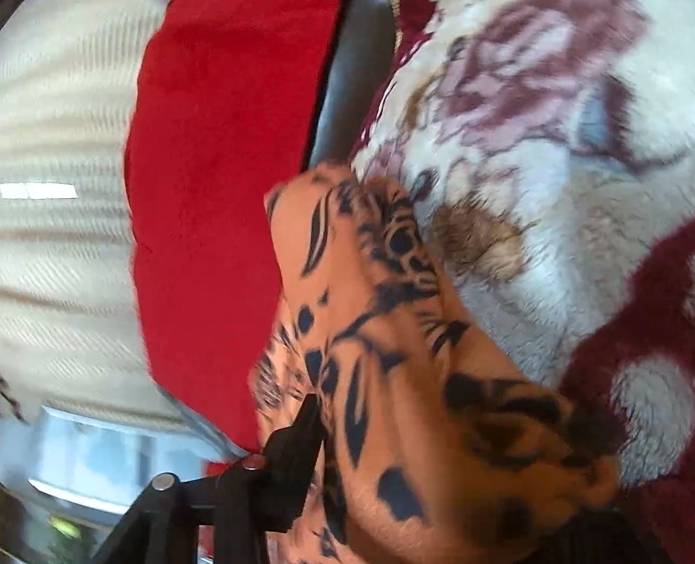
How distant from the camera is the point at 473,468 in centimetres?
4.9

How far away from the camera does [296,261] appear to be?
0.449 ft

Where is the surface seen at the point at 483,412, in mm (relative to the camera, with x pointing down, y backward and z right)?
(29, -62, 30)

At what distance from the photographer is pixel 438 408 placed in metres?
0.063

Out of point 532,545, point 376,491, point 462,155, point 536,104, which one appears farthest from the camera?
point 462,155

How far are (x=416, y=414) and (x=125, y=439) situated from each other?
1683mm

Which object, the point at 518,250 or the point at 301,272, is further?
the point at 301,272

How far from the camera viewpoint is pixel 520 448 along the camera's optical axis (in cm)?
5.2

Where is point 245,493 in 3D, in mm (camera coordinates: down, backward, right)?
(49, -61, -26)

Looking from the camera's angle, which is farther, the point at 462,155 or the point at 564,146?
the point at 462,155

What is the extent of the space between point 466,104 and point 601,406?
0.142 m

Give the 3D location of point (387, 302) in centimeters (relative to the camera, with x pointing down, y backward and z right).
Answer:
(0.6, -8.6, 1.1)

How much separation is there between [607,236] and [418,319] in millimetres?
57

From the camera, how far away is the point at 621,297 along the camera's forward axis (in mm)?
56

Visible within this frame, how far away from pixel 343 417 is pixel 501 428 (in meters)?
0.040

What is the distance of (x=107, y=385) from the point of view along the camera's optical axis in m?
1.102

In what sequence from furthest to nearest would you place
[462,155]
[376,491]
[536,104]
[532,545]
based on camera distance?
[462,155] → [536,104] → [376,491] → [532,545]

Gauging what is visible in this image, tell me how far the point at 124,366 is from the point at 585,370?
4.791 feet

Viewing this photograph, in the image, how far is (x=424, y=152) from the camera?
0.167 metres

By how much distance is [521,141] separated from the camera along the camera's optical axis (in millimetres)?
93

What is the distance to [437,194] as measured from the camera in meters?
0.143

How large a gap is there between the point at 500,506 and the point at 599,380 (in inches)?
1.65

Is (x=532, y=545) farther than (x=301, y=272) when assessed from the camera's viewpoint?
No
